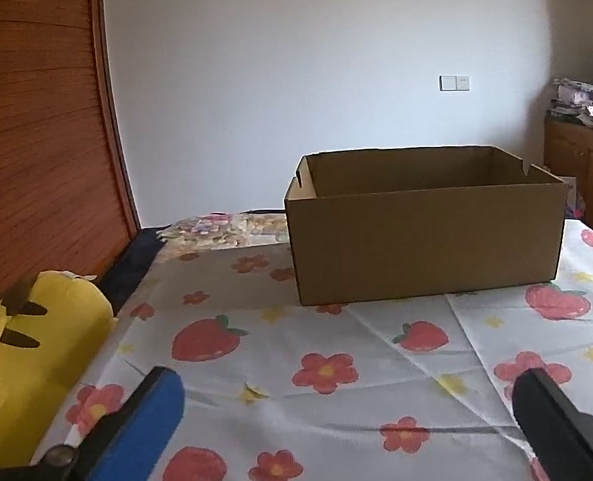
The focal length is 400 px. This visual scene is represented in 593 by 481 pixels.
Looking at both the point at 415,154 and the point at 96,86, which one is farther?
the point at 96,86

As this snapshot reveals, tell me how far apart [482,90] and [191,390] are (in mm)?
2137

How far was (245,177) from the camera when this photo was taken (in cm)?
216.8

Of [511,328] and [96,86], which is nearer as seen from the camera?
[511,328]

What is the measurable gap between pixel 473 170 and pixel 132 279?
845mm

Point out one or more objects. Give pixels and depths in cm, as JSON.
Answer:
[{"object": "table", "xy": [354, 409], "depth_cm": 27.5}]

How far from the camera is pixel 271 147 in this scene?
2092mm

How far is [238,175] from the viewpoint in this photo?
2163mm

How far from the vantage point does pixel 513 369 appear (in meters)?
0.278

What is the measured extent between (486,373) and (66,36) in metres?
1.172

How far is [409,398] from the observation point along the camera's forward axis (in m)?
0.276

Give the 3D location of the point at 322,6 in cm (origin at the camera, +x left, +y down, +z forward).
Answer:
(-9.8, -120.3, 177.4)

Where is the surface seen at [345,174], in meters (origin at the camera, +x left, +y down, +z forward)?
(-0.072, -0.099, 0.588)

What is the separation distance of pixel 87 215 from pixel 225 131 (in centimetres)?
122.8

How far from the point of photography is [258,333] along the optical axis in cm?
38.8

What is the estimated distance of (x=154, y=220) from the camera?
2297 millimetres

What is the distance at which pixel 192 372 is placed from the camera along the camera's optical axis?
34.1 centimetres

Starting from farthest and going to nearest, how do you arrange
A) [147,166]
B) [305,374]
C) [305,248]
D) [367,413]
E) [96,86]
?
1. [147,166]
2. [96,86]
3. [305,248]
4. [305,374]
5. [367,413]
